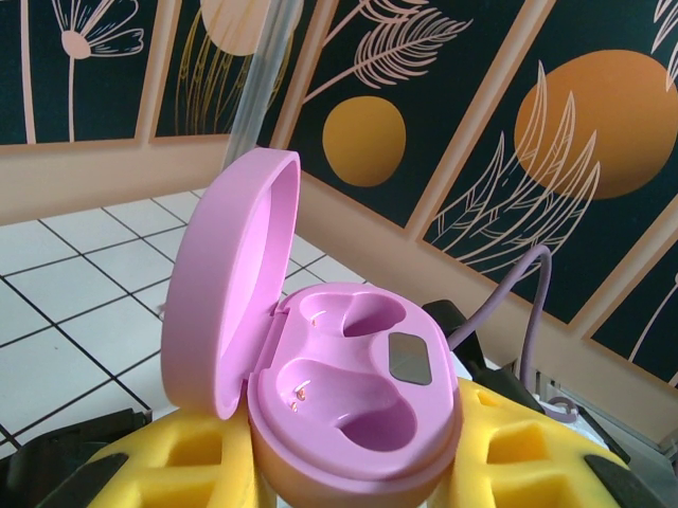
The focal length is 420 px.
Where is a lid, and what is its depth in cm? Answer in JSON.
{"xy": [227, 276], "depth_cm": 6.2}
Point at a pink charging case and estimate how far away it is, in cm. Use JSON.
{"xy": [361, 392], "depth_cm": 7.7}
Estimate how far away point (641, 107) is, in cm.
63.2
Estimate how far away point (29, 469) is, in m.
0.191
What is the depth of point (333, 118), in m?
0.847
